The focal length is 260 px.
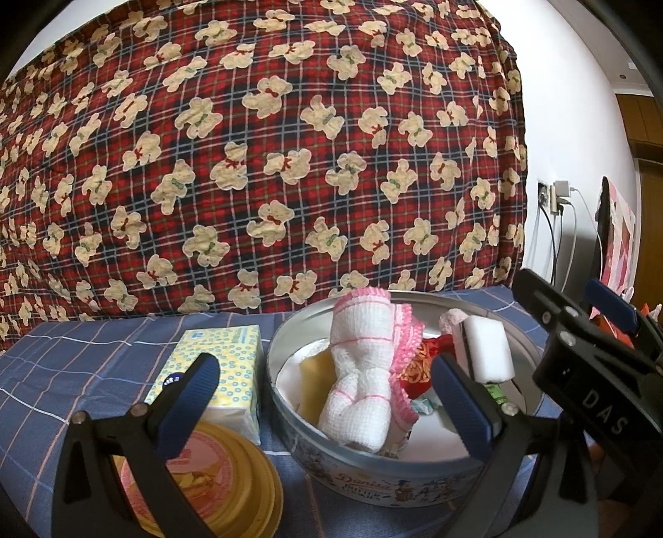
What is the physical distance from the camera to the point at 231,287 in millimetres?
410

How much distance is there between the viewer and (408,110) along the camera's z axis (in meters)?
0.377

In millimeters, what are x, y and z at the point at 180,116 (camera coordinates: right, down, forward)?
(-221, -256, 280)

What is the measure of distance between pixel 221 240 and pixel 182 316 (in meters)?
0.153

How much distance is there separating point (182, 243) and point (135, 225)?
93 millimetres

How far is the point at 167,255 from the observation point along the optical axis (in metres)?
0.355

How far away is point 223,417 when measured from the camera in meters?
0.156

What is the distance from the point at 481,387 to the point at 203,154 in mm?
410

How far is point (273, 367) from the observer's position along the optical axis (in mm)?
208

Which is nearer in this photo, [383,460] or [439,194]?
[383,460]

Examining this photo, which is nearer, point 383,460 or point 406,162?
point 383,460

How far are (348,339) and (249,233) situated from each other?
0.955 ft

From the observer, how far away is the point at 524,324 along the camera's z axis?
0.348 m

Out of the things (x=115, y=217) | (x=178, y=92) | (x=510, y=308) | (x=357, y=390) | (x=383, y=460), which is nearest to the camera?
(x=383, y=460)

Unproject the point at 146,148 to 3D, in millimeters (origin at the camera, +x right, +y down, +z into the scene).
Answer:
(-277, -210, 282)

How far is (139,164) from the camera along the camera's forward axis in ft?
0.936

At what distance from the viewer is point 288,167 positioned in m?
0.359

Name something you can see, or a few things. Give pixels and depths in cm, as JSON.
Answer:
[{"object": "yellow tin lid", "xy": [216, 476], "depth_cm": 9.9}, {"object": "round blue cookie tin", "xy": [398, 493], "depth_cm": 10.9}, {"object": "bear-patterned red blanket", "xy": [269, 145], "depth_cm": 34.0}, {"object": "white-and-pink knitted cloth roll", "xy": [365, 373], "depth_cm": 13.5}, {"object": "white sponge block", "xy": [489, 356], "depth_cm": 16.6}, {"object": "yellow sponge", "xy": [313, 373], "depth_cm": 17.9}]
